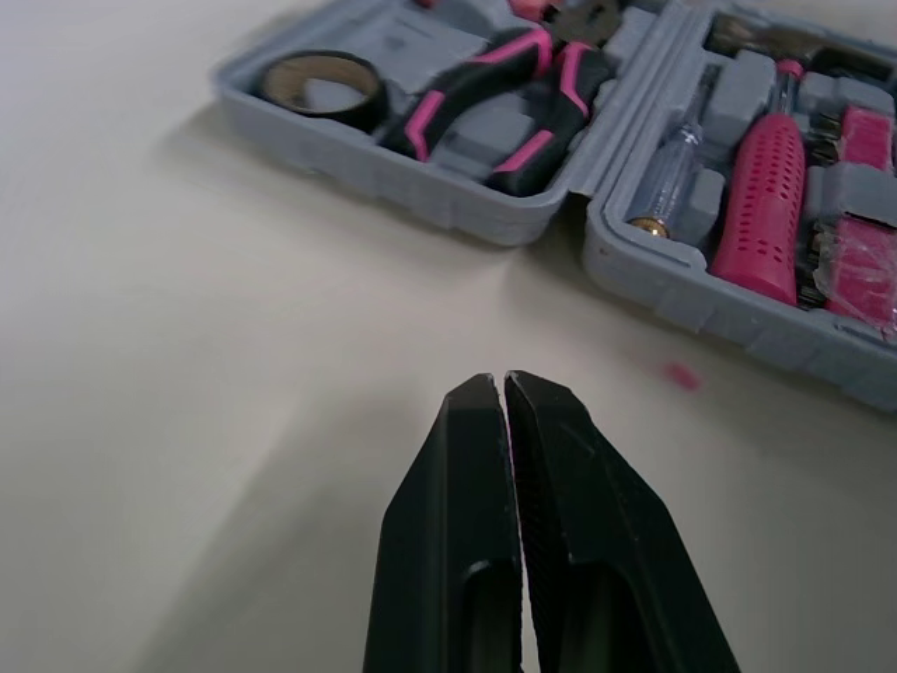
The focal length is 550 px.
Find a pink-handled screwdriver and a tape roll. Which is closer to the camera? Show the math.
Pink-handled screwdriver: at (754, 255), depth ≈ 14.6 cm
Tape roll: at (285, 83), depth ≈ 17.4 cm
Depths: 14.6 < 17.4
Answer: pink-handled screwdriver
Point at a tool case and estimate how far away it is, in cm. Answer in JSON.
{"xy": [659, 52], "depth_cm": 21.3}
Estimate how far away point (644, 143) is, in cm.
16.9
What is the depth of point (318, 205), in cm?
15.5
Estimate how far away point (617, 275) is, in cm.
14.5
